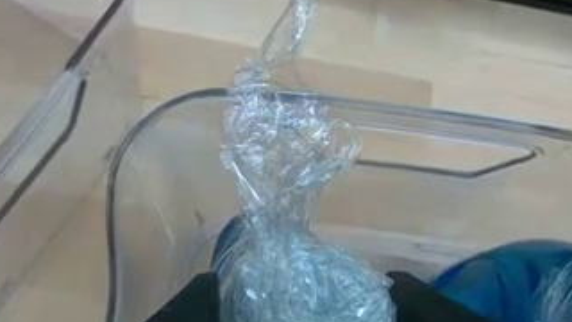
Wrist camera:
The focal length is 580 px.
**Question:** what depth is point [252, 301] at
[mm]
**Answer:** I'd estimate 97 millimetres.

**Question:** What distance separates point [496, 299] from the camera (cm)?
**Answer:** Maybe 17 centimetres.

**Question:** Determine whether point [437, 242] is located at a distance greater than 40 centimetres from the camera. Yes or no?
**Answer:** no

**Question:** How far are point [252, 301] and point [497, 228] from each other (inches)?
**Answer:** Roughly 8 inches.

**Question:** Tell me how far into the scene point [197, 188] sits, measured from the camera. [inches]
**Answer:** About 10 inches.

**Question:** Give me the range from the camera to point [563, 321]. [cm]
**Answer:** Depth: 14 centimetres.

